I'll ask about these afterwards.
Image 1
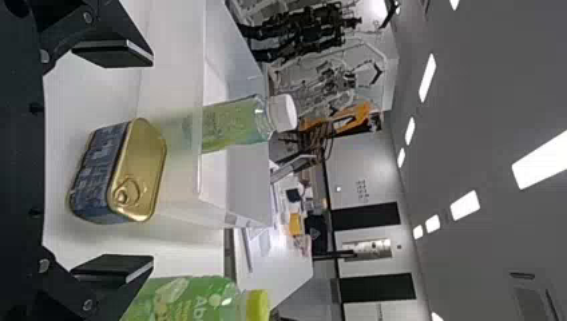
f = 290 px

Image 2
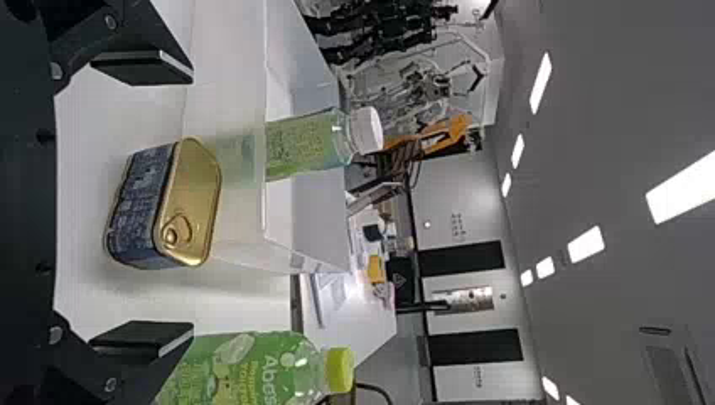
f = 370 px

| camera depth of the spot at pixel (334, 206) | 537 mm |
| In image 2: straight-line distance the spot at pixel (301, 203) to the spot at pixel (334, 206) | 50 mm |
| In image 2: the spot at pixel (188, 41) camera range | 353 mm |
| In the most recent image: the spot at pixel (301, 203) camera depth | 540 mm |
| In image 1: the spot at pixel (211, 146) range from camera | 320 mm |
